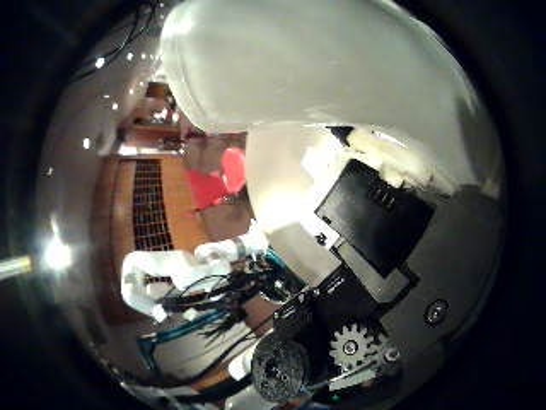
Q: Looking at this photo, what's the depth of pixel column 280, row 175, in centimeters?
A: It's roughly 45.5 centimeters from the lens.
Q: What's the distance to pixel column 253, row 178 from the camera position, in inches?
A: I'd say 21.7 inches.
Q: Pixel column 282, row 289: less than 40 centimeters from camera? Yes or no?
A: no
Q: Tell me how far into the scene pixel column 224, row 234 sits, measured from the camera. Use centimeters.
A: It's about 235.0 centimeters away.
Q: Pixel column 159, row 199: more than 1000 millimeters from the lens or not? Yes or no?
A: yes
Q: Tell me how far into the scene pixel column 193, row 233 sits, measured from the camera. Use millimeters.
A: It's 2935 millimeters away.
